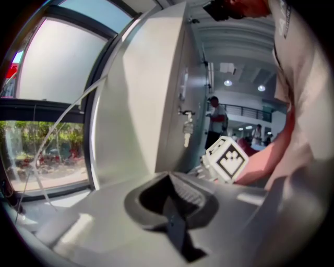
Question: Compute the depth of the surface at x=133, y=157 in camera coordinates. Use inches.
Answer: 6.1

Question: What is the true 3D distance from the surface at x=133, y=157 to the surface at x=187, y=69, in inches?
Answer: 10.5

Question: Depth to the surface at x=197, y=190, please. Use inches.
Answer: 2.1

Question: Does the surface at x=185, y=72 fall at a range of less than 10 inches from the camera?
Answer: yes

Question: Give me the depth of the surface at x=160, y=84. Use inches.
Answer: 5.0

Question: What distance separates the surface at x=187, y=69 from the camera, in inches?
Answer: 7.1

